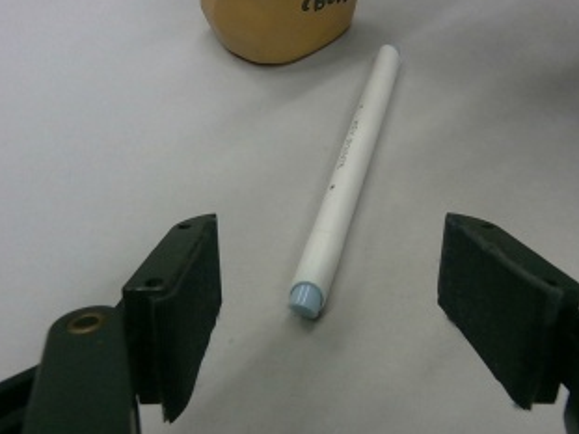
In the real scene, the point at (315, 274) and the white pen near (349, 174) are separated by 4.6 centimetres, point to point.
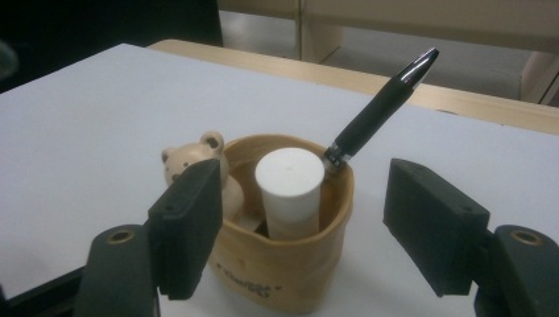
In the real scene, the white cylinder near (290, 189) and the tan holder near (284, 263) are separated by 3.7 centimetres, point to point.
